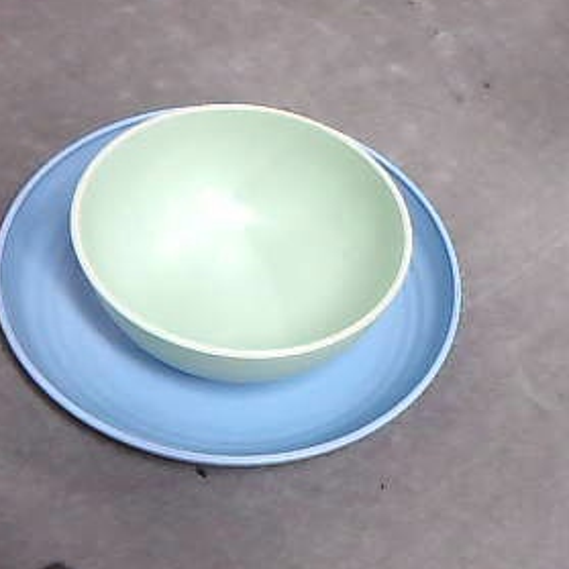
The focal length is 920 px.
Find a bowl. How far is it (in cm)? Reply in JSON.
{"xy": [241, 237], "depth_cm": 44.2}
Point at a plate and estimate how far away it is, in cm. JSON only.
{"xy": [170, 412], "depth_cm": 38.3}
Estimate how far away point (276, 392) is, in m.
0.397
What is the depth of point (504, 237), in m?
0.486
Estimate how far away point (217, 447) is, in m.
0.376
